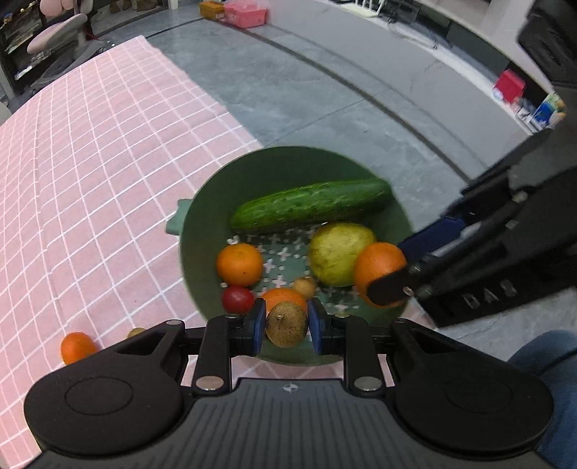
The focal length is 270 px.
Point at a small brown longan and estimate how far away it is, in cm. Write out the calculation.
Pixel: (305, 285)
Endpoints: (297, 278), (315, 294)
Size in the image = √((315 − 297)² + (294 − 278)²) = 24 px
Real size ≈ 2.0 cm
Distance = focal length × real size ÷ size in the image = 270 × 2.0 ÷ 24 = 22.5 cm
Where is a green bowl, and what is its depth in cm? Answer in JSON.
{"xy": [216, 201], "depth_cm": 22.1}
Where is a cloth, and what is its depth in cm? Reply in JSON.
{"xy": [90, 173], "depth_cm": 28.0}
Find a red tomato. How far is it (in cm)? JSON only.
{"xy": [237, 299], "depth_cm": 20.8}
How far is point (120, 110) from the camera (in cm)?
33.9
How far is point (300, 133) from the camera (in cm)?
90.5
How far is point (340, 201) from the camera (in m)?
0.207
